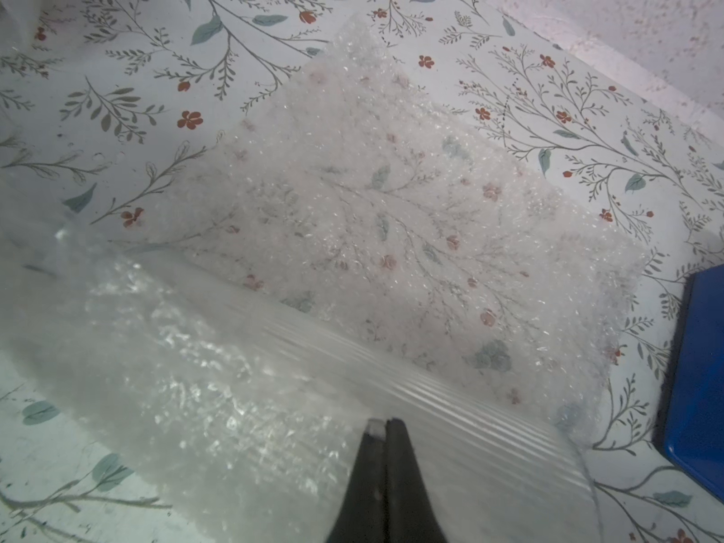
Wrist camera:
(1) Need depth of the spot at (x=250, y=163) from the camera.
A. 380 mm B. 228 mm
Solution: B.
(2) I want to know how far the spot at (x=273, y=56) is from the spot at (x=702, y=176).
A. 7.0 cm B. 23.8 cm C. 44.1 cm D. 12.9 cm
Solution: C.
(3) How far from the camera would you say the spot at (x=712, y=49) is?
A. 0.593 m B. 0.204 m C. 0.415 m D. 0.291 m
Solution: D.
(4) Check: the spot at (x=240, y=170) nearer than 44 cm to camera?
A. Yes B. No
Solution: A.
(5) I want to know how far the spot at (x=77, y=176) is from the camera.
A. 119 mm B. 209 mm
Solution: B.
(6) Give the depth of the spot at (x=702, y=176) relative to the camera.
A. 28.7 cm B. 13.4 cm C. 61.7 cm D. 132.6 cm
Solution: A.
